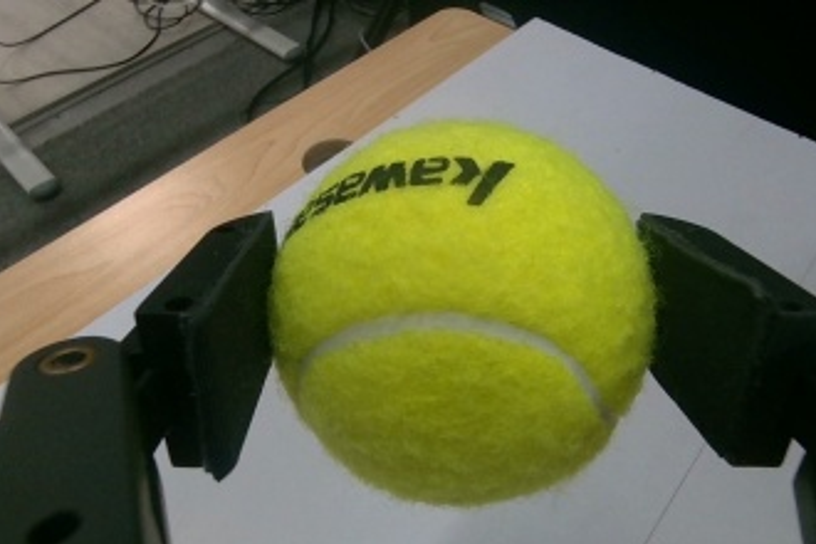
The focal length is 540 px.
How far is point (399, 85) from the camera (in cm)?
47.8
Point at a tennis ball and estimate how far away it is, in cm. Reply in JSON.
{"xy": [461, 290], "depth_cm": 6.1}
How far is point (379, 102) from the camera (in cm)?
46.4
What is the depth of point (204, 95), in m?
1.516
